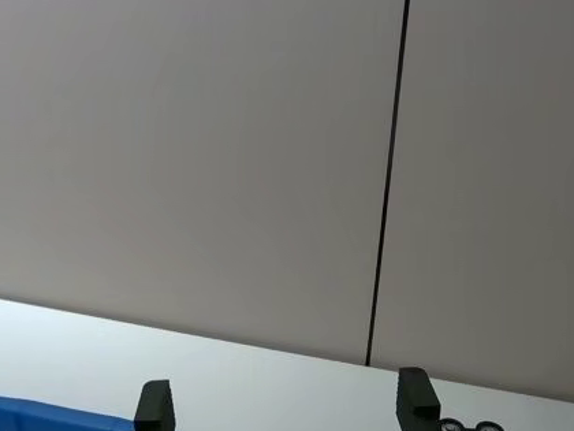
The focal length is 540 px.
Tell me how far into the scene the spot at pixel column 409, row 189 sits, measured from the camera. roughly 50.2 cm
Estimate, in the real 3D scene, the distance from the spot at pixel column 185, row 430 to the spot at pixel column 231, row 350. roughly 12.4 cm
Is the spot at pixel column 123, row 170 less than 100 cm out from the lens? yes
